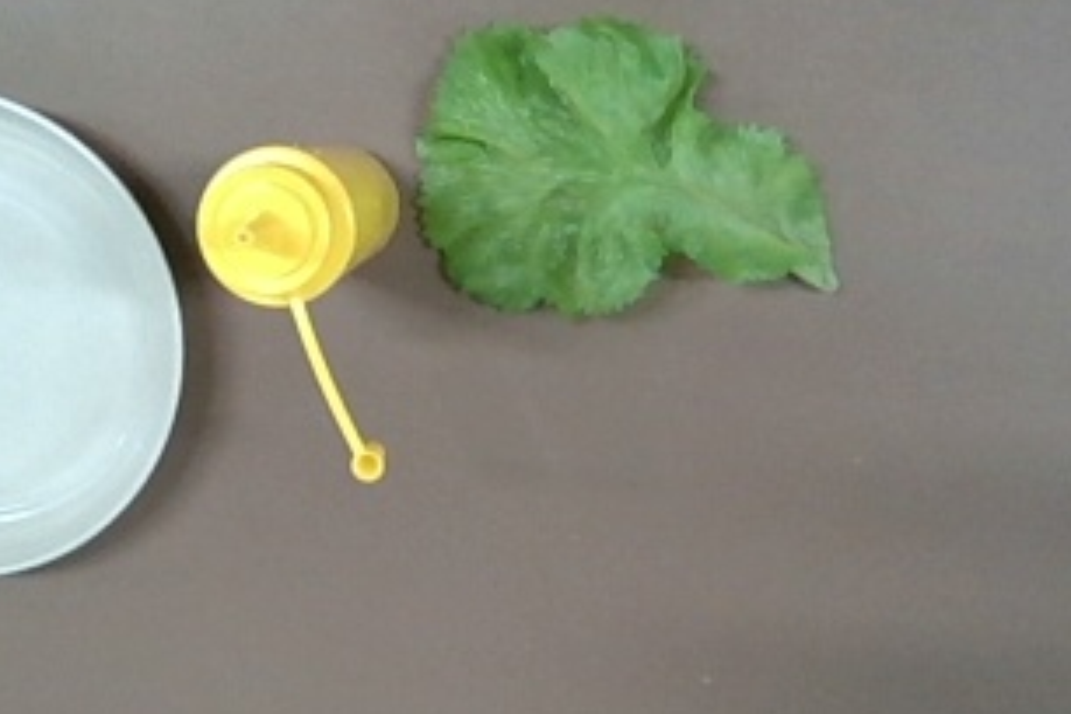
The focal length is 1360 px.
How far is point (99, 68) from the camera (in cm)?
53.4
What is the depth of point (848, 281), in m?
0.529
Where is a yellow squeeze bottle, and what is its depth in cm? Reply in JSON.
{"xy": [285, 215], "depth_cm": 38.6}
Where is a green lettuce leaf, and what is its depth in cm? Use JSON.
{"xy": [575, 162], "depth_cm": 51.5}
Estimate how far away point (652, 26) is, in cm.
51.4
